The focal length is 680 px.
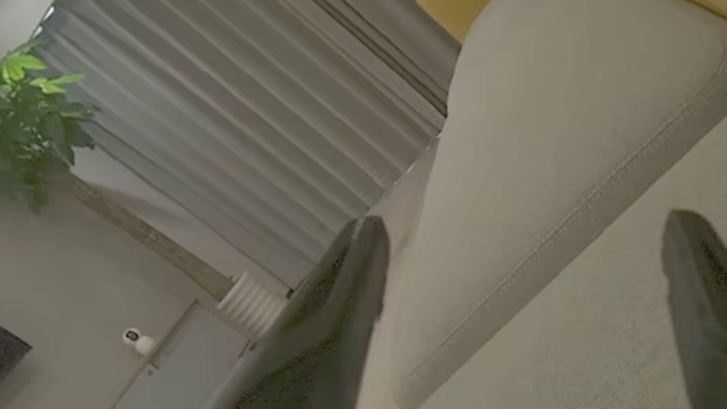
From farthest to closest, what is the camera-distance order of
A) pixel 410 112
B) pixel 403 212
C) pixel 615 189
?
pixel 410 112
pixel 403 212
pixel 615 189

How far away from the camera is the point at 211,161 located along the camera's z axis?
4334 mm

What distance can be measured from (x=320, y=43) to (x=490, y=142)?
3105 mm

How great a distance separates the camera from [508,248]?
2.269ft

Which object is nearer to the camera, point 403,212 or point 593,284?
point 593,284

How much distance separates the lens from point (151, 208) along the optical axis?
4.314 m

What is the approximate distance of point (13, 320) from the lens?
324.6cm

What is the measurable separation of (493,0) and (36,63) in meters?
2.322

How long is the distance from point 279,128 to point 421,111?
0.849 meters

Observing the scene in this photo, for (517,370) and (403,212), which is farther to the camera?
(403,212)

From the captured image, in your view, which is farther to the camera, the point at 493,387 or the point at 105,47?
the point at 105,47

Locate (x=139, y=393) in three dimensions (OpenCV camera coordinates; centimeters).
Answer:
(-83.6, 72.0, 287.9)

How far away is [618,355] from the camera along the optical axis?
0.328 metres

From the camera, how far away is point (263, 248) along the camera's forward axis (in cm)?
449.8

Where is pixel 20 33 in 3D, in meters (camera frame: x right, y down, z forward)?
(-1.867, -0.952, 4.215)

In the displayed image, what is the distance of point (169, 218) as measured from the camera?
434.5cm

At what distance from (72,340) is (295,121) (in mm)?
1591

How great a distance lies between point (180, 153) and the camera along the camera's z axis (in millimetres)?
4350

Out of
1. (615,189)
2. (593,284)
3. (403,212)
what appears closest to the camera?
(593,284)

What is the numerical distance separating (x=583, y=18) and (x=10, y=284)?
303.4 centimetres

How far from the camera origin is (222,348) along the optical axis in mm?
3334

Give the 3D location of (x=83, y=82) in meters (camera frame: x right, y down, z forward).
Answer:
(-1.561, -0.703, 4.293)

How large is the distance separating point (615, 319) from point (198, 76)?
13.154 feet
